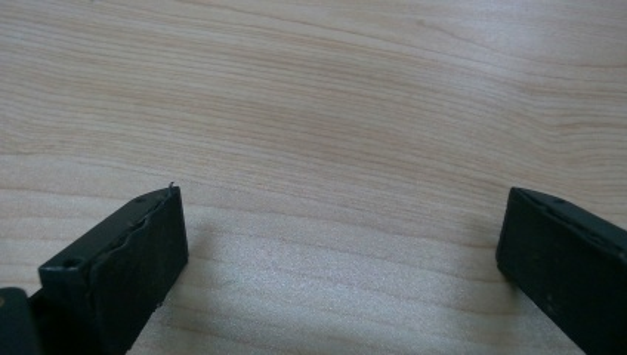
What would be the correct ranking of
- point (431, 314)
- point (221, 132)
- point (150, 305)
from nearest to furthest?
1. point (150, 305)
2. point (431, 314)
3. point (221, 132)

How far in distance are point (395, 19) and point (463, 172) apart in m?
0.078

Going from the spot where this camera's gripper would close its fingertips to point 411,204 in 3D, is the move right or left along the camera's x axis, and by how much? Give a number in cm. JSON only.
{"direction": "right", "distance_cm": 2.5}

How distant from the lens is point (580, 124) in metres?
0.124

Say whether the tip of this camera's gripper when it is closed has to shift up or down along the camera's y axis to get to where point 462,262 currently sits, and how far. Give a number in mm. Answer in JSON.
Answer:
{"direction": "down", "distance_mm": 21}

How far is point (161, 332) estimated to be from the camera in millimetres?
91

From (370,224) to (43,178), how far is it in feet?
0.366

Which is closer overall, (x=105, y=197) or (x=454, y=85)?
(x=105, y=197)

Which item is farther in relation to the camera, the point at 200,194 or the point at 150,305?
the point at 200,194

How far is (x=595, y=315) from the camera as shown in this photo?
0.203ft

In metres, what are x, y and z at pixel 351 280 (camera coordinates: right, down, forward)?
(0.012, 0.032, 0.098)

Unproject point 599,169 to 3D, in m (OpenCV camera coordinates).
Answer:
(0.105, -0.003, 0.117)

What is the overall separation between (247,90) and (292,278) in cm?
7.3

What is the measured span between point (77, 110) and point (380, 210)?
4.68 inches

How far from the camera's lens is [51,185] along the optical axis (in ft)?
0.351

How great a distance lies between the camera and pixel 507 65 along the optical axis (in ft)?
0.443

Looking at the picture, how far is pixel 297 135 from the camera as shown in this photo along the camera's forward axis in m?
0.117

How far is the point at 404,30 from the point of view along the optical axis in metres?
0.142

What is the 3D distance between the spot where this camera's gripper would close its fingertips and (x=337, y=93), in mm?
42

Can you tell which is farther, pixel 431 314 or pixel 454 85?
pixel 454 85

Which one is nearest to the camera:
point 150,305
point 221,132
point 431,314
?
point 150,305

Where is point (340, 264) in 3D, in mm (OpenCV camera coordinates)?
(9, 27, 100)

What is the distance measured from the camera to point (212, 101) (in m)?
0.123

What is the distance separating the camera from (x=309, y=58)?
0.134 m

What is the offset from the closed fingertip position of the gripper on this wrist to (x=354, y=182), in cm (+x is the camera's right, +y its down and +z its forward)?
(0.5, -0.5, -0.2)

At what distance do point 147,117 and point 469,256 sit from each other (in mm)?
123
